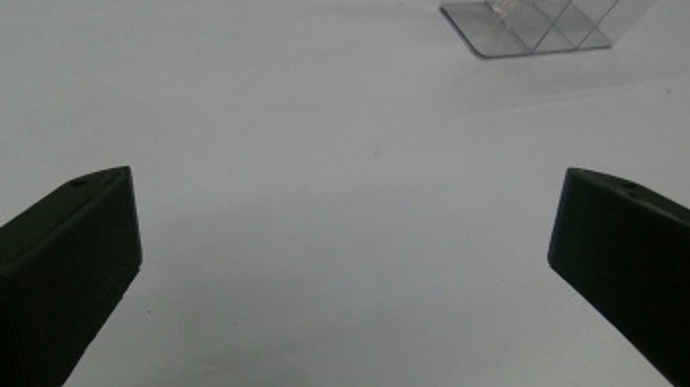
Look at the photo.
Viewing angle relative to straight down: 36 degrees
